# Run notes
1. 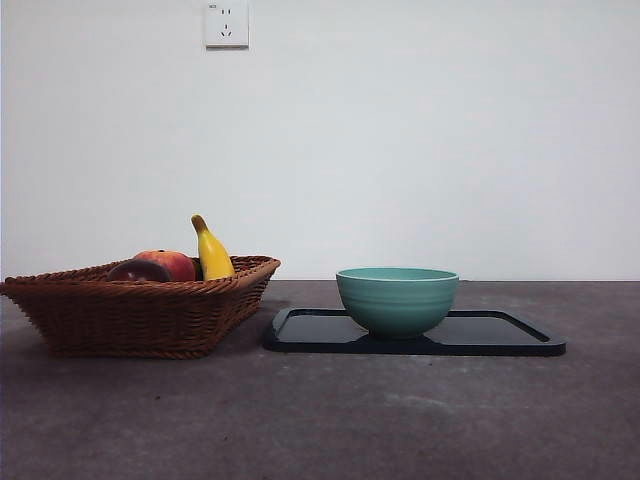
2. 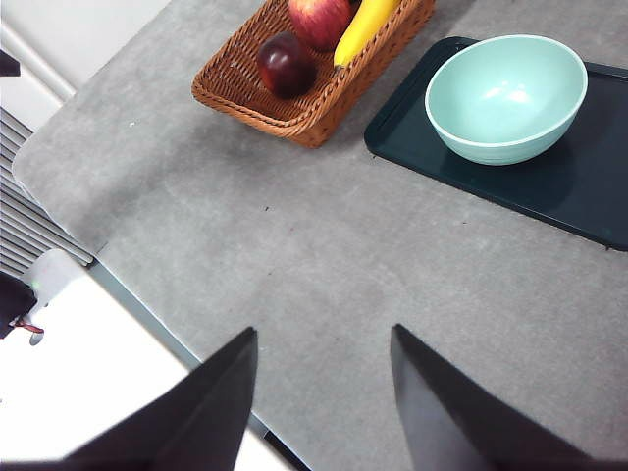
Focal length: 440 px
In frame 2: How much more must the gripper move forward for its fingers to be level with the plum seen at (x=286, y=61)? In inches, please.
~16.2 inches
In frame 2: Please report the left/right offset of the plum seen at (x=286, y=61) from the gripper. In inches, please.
Left 1.5 inches
